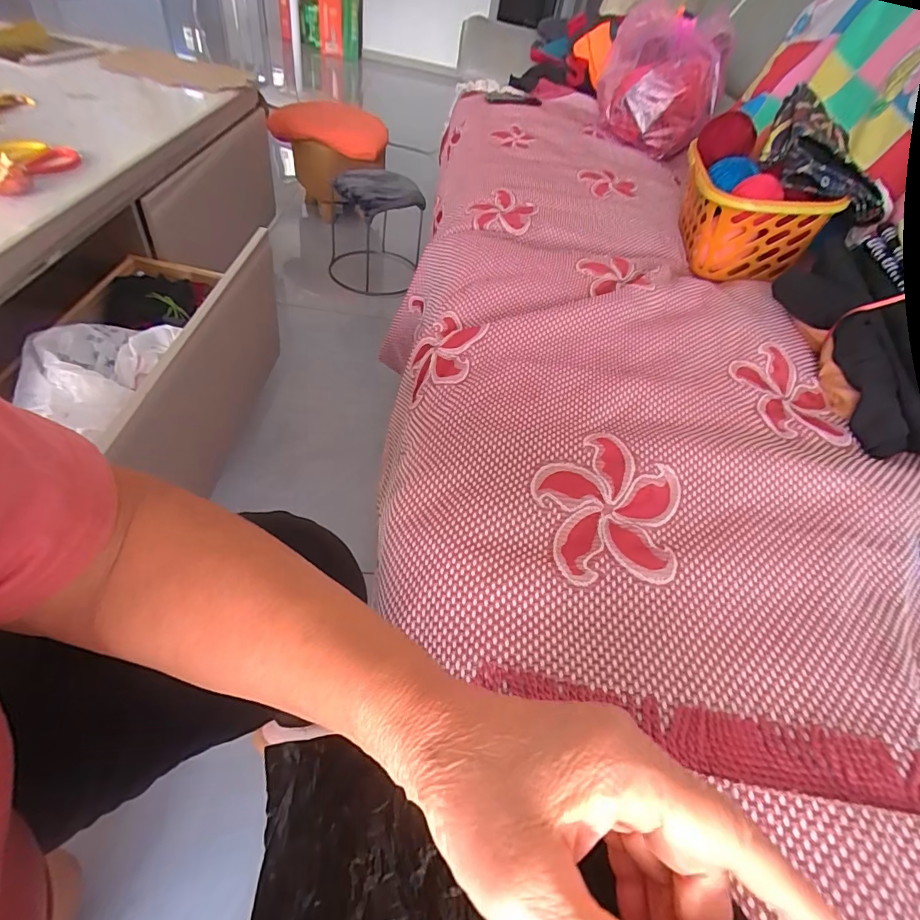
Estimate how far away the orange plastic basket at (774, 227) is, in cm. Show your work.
Opposite edges: (689, 144), (847, 208)
Actual size ≈ 29.4 cm
Size in the image = √((847 − 689)² + (208 − 144)²) = 170 px
Focal length ≈ 470 px
Distance = focal length × actual size ÷ size in the image = 470 × 29.4 ÷ 170 = 81.3 cm
